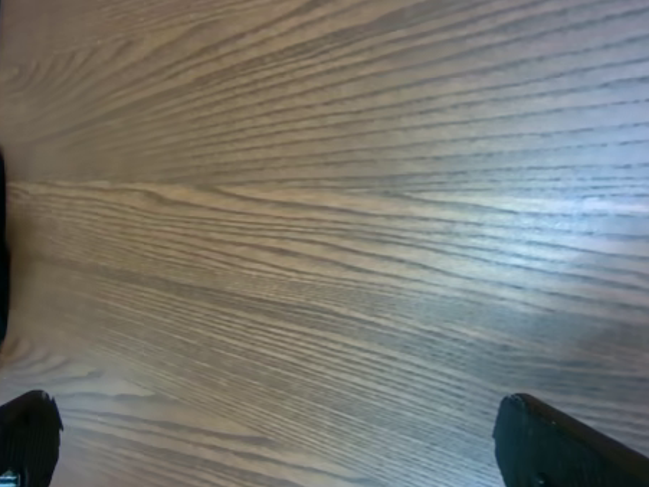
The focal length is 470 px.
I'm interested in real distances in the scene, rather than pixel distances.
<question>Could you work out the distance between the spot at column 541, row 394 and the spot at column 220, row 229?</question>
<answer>Looks like 215 mm.</answer>
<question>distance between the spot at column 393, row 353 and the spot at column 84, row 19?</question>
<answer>About 397 mm apart.</answer>
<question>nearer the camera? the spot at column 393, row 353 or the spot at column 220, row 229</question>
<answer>The closer one is the spot at column 393, row 353.</answer>
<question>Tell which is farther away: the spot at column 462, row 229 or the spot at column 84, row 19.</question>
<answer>The spot at column 84, row 19 is farther.</answer>
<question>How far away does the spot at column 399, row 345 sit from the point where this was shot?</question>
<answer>Depth: 263 mm.</answer>
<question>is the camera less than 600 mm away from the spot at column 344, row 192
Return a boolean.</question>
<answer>True</answer>
